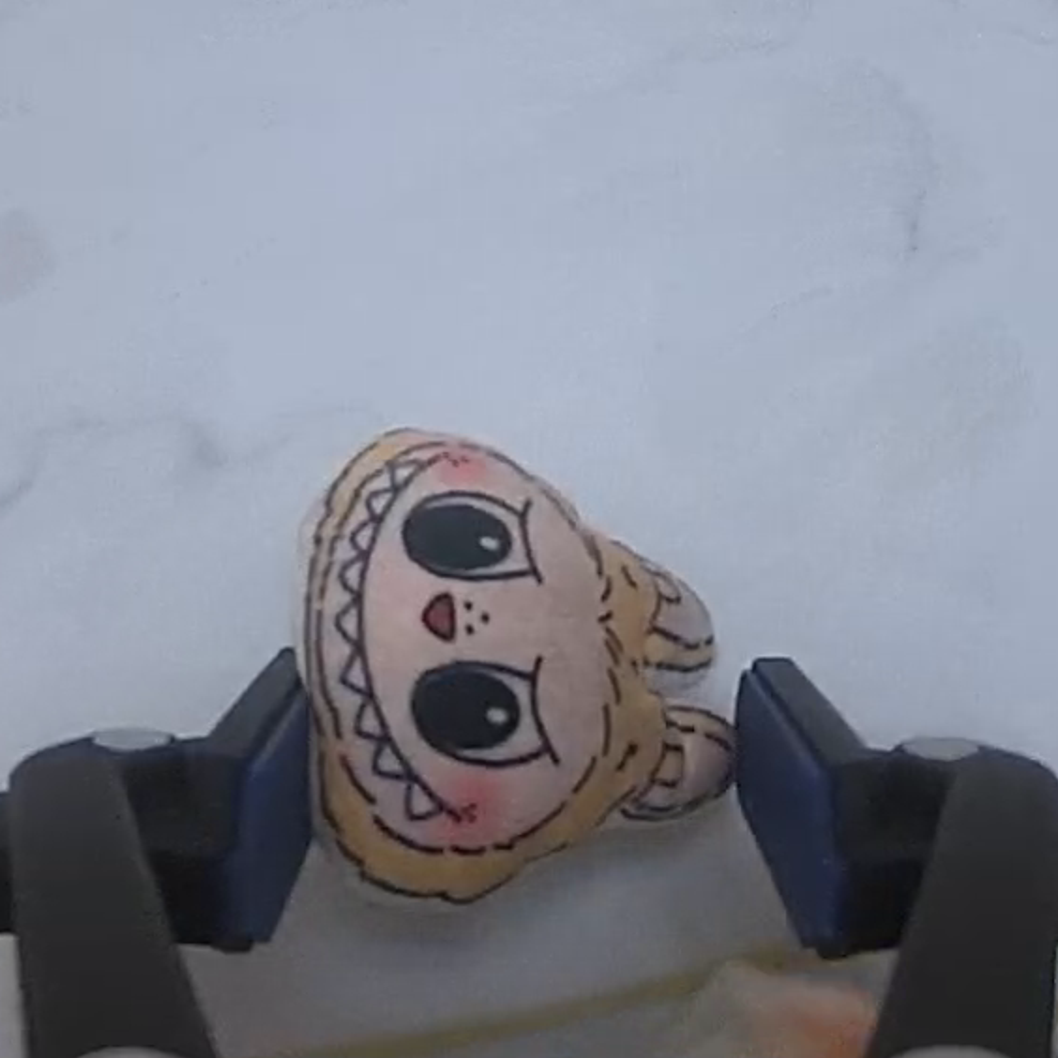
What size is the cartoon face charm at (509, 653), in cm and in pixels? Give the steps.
True size ~ 4.5 cm
Edge pixels: (483, 445), (535, 860)
Size in pixels = sqrt((535 - 483)**2 + (860 - 445)**2) = 418 px
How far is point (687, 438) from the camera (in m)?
0.220
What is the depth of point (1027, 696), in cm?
20.3
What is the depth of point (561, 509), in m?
0.154
